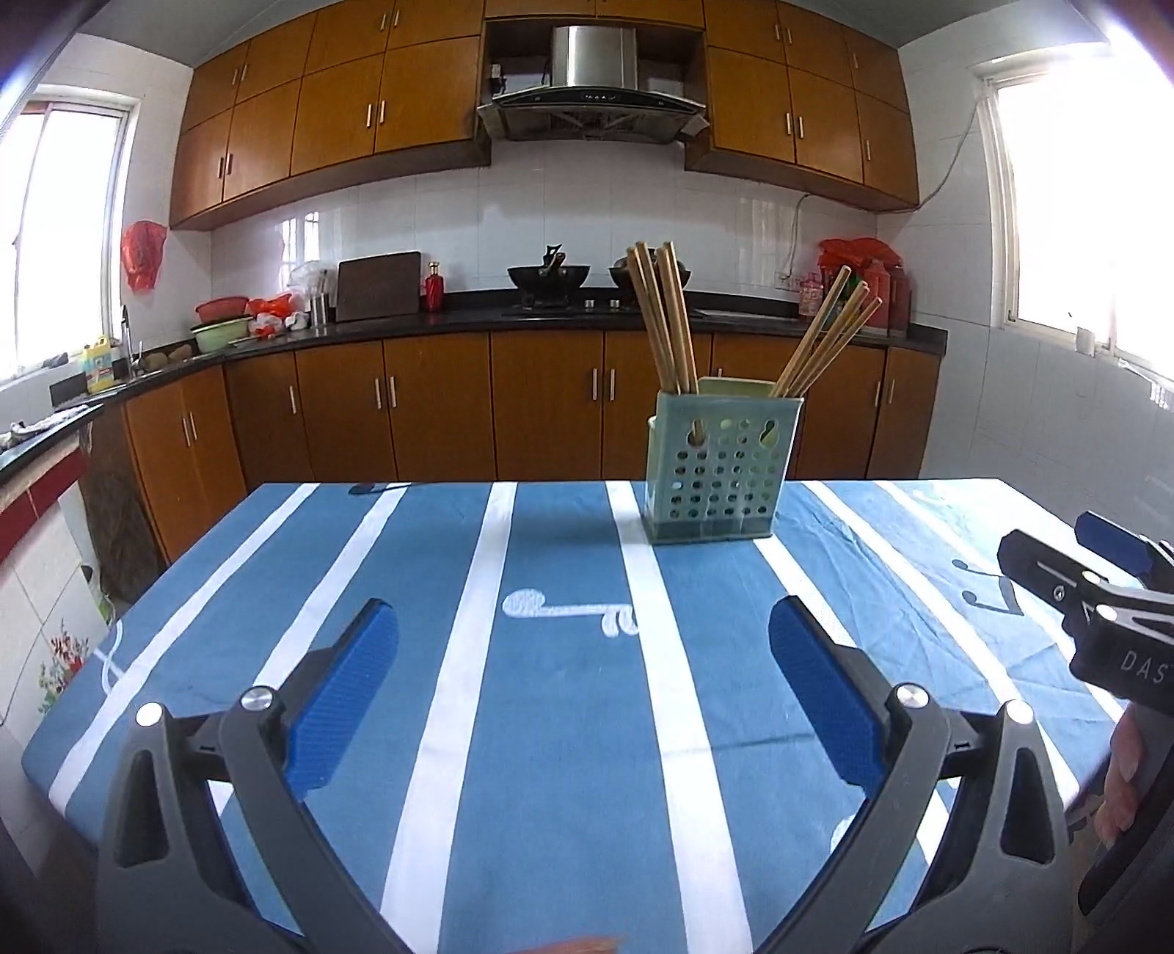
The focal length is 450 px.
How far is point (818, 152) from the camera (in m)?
1.379
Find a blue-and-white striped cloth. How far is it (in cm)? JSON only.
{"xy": [585, 743], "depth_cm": 22.3}
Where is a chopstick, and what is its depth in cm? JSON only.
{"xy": [797, 362], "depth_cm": 35.3}
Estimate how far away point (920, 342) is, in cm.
158.2
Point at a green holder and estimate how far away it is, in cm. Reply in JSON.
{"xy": [719, 445], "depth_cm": 38.5}
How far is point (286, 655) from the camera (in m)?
0.258
